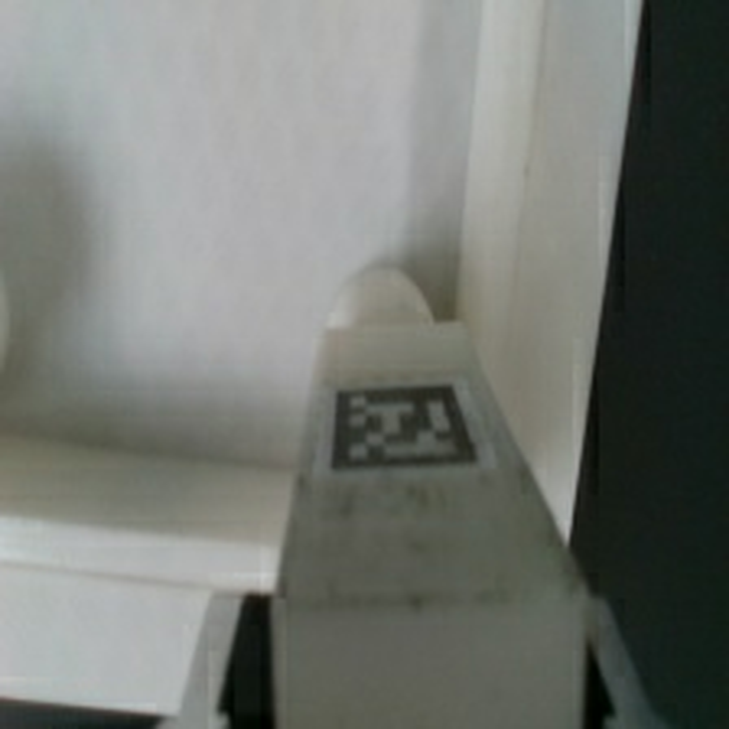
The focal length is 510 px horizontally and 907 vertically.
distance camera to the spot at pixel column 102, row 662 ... 0.124 m
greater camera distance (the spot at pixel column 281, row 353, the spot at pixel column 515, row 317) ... The spot at pixel column 281, row 353
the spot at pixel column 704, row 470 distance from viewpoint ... 0.156 m
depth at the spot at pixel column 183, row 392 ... 0.140 m
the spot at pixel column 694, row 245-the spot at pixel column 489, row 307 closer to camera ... The spot at pixel column 489, row 307
